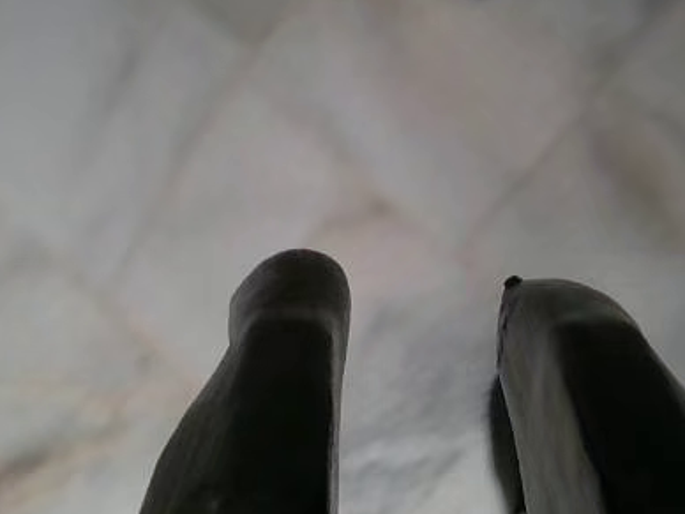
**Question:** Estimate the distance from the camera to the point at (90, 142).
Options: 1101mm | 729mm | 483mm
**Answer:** 729mm

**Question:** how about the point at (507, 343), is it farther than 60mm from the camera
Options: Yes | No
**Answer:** Yes

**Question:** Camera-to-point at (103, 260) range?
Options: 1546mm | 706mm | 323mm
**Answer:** 706mm

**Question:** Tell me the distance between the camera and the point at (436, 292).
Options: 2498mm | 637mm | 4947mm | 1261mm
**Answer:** 637mm

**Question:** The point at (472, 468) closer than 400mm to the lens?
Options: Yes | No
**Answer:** No

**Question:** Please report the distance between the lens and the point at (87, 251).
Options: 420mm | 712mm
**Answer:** 712mm

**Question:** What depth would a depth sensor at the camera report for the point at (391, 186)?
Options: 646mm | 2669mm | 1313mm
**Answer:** 646mm

